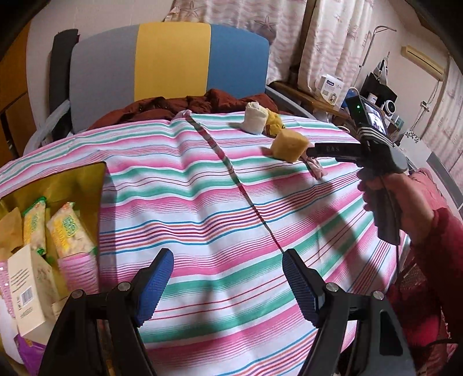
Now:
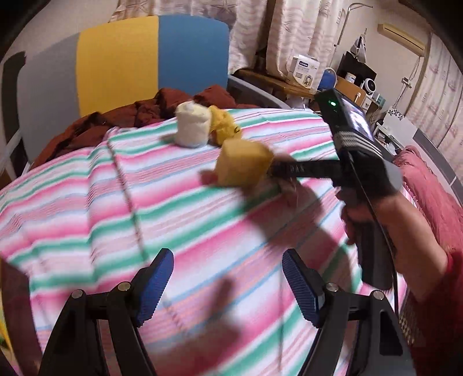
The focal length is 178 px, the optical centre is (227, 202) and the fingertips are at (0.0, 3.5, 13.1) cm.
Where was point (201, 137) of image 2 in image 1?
[260, 127]
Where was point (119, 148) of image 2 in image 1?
[201, 123]
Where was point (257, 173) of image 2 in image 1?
[299, 152]
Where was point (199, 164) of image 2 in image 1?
[259, 143]
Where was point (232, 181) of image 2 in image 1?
[281, 156]
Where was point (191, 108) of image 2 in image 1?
[257, 107]
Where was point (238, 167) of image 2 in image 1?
[289, 145]
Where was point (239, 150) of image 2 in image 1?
[292, 135]
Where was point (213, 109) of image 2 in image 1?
[268, 110]
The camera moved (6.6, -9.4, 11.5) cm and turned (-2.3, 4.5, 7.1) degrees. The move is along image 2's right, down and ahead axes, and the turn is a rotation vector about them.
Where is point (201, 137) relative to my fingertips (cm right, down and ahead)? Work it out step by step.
Same point in image 1: (260, 127)
Lens distortion: too large to triangulate
Estimated depth ≈ 27.2 cm
Right of the camera ≈ -4.2 cm
Down from the camera ≈ -10.4 cm
From the fingertips = (right, down, depth) - fingertips = (-4.2, -10.4, 27.2) - (0.0, 3.5, 13.1) = (-4.2, -13.9, 14.1) cm
If I closed now, would that point be between the fingertips? no
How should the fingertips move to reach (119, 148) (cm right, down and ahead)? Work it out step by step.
Same point in image 1: (201, 123)
Lens distortion: too large to triangulate
Estimated depth ≈ 24.0 cm
Right of the camera ≈ -17.5 cm
Down from the camera ≈ -8.7 cm
From the fingertips = (right, down, depth) - fingertips = (-17.5, -8.7, 24.0) - (0.0, 3.5, 13.1) = (-17.5, -12.2, 10.9) cm
If I closed now, would that point be between the fingertips? no
